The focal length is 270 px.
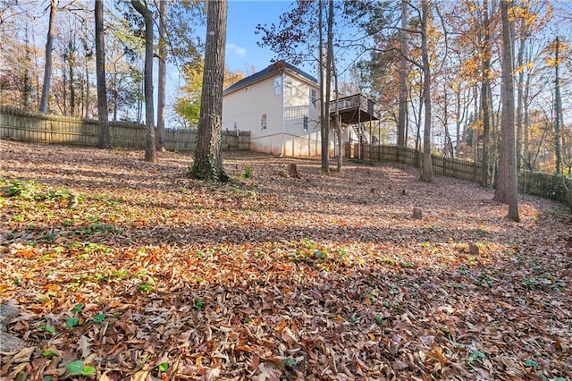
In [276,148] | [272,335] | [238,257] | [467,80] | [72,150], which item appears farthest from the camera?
[276,148]

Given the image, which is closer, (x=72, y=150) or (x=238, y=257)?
(x=238, y=257)

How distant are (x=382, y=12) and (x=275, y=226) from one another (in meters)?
10.7

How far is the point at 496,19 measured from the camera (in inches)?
444

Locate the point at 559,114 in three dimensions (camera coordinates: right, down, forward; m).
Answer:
(13.43, -3.72, 13.48)

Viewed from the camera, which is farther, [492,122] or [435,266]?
[492,122]

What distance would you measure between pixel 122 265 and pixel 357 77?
24708 mm

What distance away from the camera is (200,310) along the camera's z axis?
7.39 feet

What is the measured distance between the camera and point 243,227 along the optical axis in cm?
425

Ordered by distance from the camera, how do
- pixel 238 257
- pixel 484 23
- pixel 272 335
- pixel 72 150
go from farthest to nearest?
pixel 484 23, pixel 72 150, pixel 238 257, pixel 272 335

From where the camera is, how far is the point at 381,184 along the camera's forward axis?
1080 cm

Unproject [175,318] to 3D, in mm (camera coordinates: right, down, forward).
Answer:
(-849, 987, 2107)

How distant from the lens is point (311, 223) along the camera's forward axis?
5.05 metres

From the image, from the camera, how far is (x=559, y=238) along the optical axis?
20.2ft

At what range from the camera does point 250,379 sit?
5.69ft

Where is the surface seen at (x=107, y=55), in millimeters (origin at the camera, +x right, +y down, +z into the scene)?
(-11646, -8785, 17891)

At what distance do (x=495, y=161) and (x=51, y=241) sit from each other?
17.2 metres

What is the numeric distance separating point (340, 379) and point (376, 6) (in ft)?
41.3

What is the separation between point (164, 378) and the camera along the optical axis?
163cm

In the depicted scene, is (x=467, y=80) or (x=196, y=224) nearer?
(x=196, y=224)

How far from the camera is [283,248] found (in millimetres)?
3695

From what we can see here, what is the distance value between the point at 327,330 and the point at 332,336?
0.08m

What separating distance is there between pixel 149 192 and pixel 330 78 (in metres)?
8.73
